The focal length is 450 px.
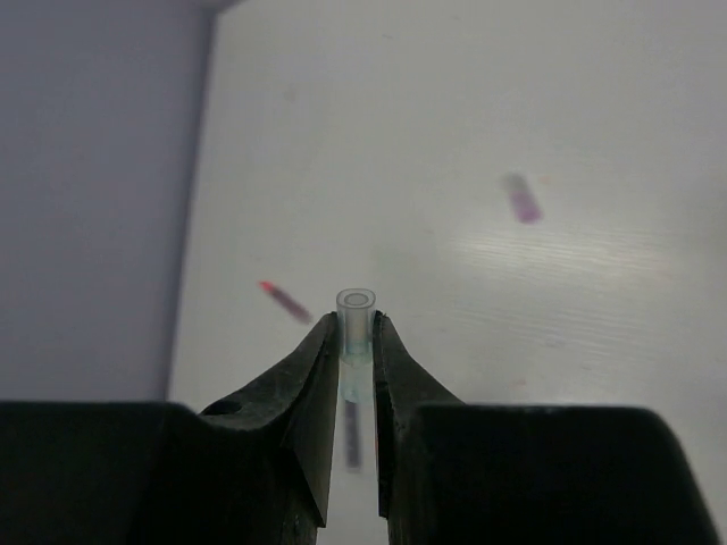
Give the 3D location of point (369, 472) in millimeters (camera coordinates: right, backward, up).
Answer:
(-3, -426, -194)

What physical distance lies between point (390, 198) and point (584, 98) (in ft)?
0.616

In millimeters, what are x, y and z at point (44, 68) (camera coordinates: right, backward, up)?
(-448, -604, 276)

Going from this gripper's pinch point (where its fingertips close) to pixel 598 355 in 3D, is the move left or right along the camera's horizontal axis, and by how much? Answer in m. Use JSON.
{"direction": "right", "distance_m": 0.156}

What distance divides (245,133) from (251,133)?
15 mm

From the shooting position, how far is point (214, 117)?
0.716 m

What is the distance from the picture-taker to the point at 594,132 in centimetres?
30.9

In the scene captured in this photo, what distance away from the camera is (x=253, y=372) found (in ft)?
1.888

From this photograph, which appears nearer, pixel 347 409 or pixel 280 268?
pixel 347 409

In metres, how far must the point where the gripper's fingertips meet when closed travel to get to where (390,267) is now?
0.281

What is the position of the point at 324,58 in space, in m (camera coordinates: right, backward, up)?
(-0.057, -0.529, 0.252)

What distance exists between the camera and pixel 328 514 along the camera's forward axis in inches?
18.07

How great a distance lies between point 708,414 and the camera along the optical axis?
0.253 m

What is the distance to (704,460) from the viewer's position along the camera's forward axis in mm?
252

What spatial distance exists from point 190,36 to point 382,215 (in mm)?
546

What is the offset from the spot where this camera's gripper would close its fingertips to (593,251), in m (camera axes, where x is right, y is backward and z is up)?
(0.156, -0.154, 0.031)

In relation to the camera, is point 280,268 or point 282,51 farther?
point 282,51

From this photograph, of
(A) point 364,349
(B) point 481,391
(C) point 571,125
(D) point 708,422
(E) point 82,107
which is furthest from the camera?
(E) point 82,107

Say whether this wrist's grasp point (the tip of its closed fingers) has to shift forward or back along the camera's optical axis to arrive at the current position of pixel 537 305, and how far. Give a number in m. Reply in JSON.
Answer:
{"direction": "forward", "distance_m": 0.177}

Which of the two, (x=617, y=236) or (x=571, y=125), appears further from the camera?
(x=571, y=125)

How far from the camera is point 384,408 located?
78 mm

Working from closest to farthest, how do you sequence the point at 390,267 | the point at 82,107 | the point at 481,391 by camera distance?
the point at 481,391
the point at 390,267
the point at 82,107

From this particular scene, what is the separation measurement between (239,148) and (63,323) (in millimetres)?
363

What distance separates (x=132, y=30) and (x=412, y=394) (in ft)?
2.633

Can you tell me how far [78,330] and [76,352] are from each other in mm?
33

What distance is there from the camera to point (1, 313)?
1.952 ft

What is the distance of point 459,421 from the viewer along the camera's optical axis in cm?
3.4
